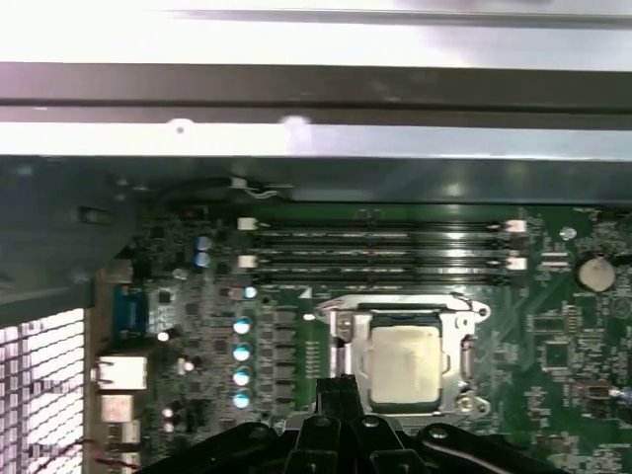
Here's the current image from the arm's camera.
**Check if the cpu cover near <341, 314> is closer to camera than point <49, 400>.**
No

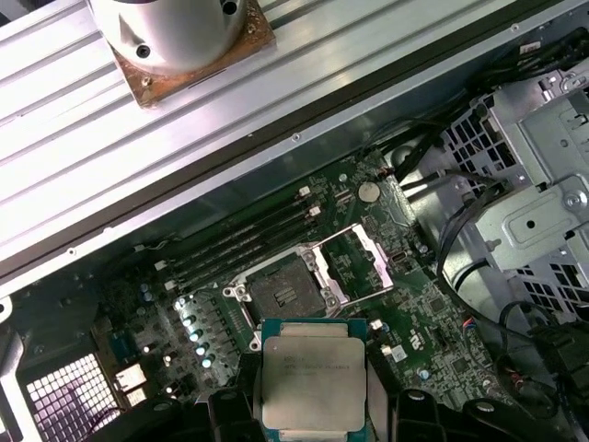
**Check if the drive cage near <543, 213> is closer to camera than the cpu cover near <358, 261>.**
Yes

